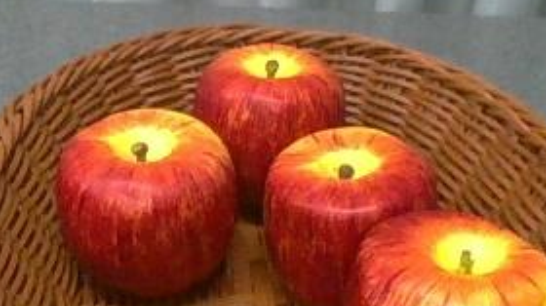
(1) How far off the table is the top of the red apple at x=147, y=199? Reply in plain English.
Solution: Its top is 3.0 inches up.
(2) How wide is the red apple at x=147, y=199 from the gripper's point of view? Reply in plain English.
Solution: About 2.7 inches across.
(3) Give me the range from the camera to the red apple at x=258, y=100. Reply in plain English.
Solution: Around 12.8 inches.
